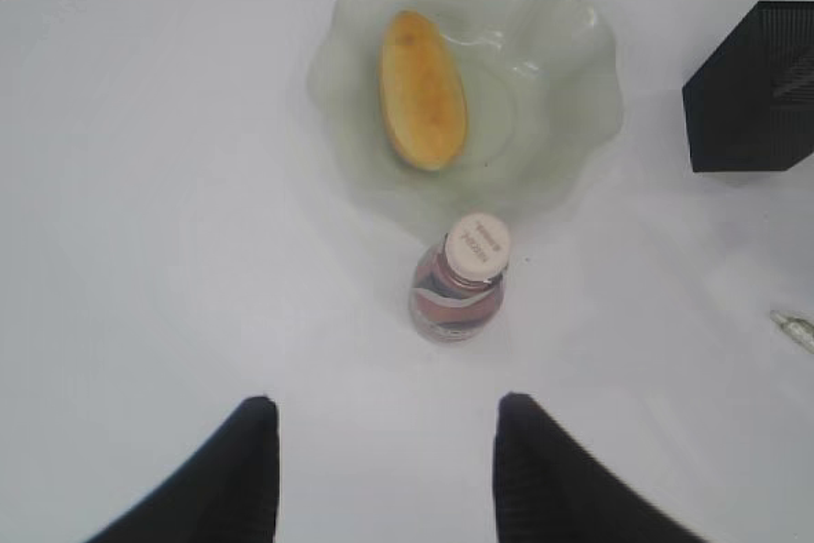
[request] Distance the end effector must still advance to draw level with the coffee @ (459, 281)?
[reply] 22.1 centimetres
[request] left or right for the coffee @ (459, 281)
[reply] right
